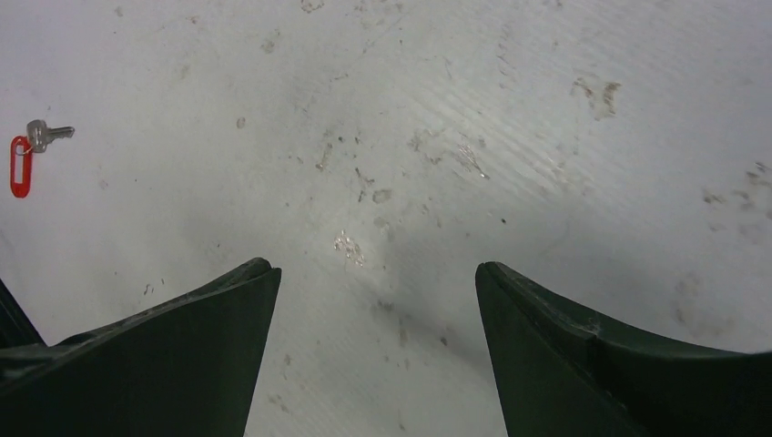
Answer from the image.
If the robot shifts sideways to the camera's right, does it go away from or toward the silver key at [41, 136]?
away from

Which way, right or left, would I slide the gripper in a photo edit to move it toward the red tag at [20, 184]?
left

For a narrow frame that holds only half the photo, left or right, which half should go in so the red tag at [20, 184] is excluded?
right

